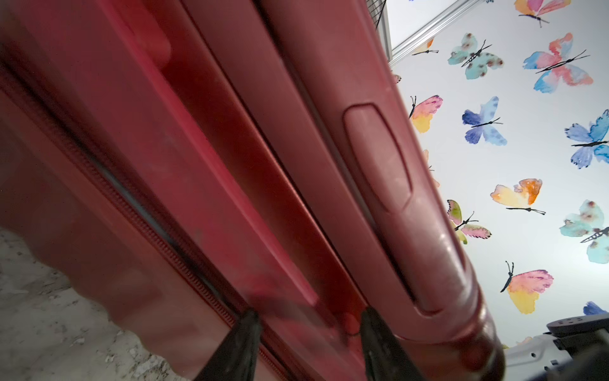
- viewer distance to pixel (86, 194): 7.3 cm
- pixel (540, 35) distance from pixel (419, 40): 32.3 cm
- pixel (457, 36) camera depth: 71.8 cm
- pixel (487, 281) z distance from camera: 62.6 cm
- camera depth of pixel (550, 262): 57.7 cm
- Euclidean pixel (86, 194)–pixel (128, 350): 16.8 cm
